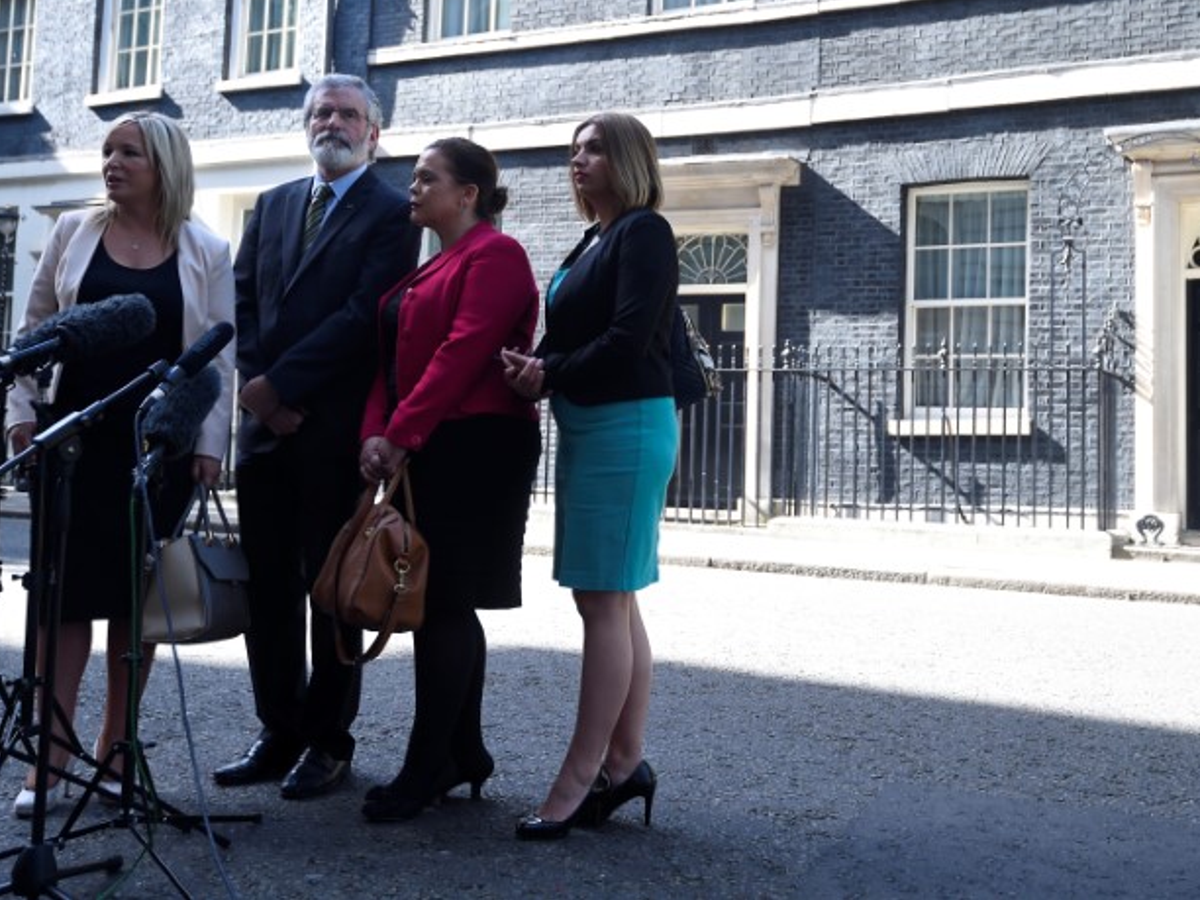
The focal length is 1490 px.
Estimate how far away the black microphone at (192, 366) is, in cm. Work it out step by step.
Edge pixels: (150, 397), (233, 328)
Real span parallel to the image plane ~ 23.0 cm
Apparent span = sqrt((233 - 150)**2 + (397 - 328)**2) = 108 px
Depth = focal length * real span / apparent span = 1490 * 23.0 / 108 = 317.3 cm
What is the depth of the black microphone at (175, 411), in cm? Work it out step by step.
Edge pixels: (210, 364), (165, 457)
Real span parallel to the image plane ~ 22.2 cm
Apparent span = sqrt((210 - 165)**2 + (457 - 364)**2) = 103 px
Depth = focal length * real span / apparent span = 1490 * 22.2 / 103 = 321.1 cm
